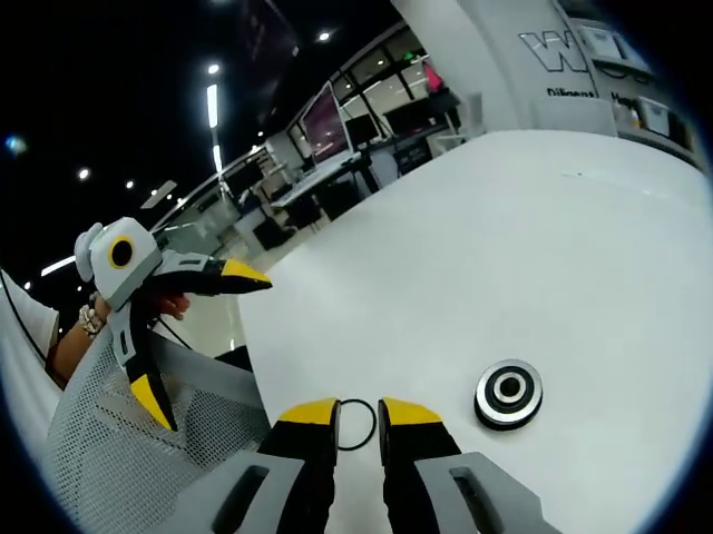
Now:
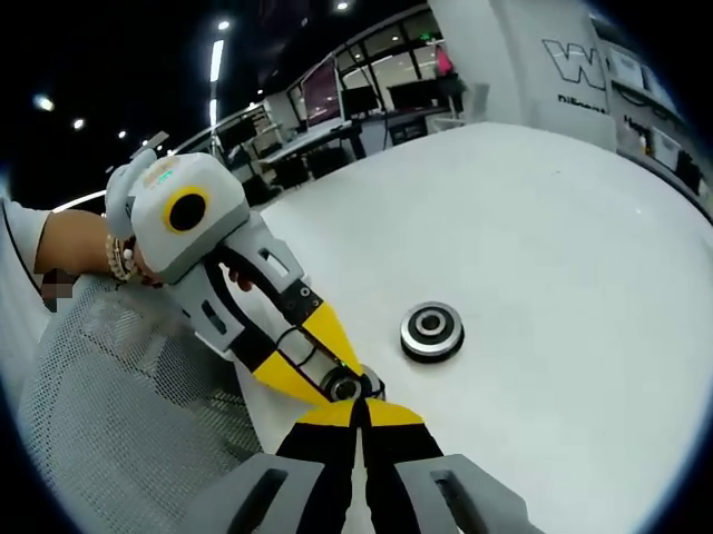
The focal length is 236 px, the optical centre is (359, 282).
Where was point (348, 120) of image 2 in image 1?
[356, 152]
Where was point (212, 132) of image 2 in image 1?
[219, 179]
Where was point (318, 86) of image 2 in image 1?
[319, 119]
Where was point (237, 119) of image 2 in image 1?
[242, 163]
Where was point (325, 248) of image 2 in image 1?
[361, 300]
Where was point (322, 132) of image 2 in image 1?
[332, 168]
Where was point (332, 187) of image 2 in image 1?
[351, 226]
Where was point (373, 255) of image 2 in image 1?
[420, 304]
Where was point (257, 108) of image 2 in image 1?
[260, 150]
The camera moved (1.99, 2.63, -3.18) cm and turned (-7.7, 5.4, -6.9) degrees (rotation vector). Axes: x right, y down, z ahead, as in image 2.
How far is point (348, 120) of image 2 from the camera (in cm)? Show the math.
In image 1: (356, 152)
Lens distortion: too large to triangulate
Depth by eye ≈ 55.3 cm
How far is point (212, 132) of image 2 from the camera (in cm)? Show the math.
In image 1: (219, 179)
Lens distortion: too large to triangulate
Depth by eye ≈ 360.7 cm
